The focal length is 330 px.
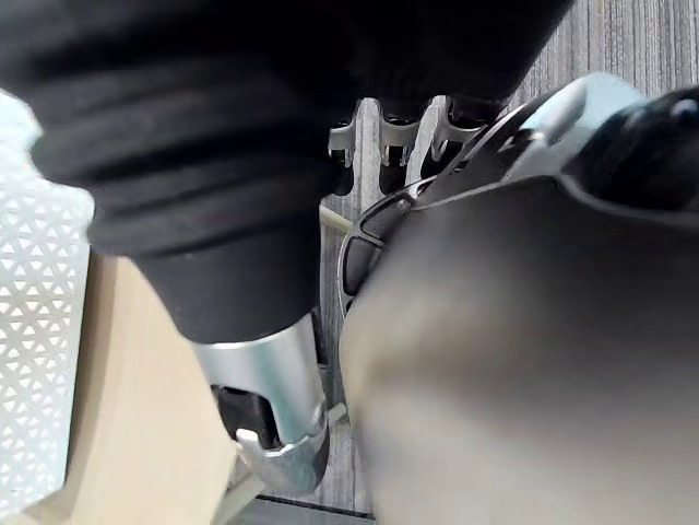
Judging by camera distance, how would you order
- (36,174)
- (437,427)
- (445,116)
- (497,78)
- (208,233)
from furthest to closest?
(36,174)
(445,116)
(437,427)
(497,78)
(208,233)

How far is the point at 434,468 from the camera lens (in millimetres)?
73

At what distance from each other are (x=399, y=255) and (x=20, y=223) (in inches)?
9.44

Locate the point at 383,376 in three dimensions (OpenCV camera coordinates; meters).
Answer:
(0.018, 0.041, 0.132)

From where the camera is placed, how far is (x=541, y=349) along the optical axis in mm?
62

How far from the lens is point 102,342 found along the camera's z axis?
25.4cm

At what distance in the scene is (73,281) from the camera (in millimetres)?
236

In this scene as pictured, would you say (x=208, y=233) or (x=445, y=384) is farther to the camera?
(x=445, y=384)

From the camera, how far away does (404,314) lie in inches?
5.22

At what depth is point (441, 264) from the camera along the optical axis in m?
0.091

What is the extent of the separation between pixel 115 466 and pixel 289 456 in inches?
10.31

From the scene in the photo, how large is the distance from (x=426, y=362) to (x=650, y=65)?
0.718 metres

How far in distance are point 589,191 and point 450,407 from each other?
72 mm

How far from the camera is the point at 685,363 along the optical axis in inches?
1.79

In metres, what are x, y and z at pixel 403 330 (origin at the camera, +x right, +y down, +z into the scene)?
(0.025, 0.022, 0.131)

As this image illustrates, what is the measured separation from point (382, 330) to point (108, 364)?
0.753 feet

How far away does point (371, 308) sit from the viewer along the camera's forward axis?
11.0 centimetres

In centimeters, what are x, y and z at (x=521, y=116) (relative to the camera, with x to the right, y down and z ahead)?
(5.5, -4.8, 10.0)

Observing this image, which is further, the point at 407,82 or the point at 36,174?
the point at 36,174

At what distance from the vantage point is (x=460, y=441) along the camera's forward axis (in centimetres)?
9.9

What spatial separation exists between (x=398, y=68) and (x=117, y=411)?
0.976 ft

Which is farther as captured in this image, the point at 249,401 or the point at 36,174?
the point at 36,174

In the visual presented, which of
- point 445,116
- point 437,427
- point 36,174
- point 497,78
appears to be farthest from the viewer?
point 36,174
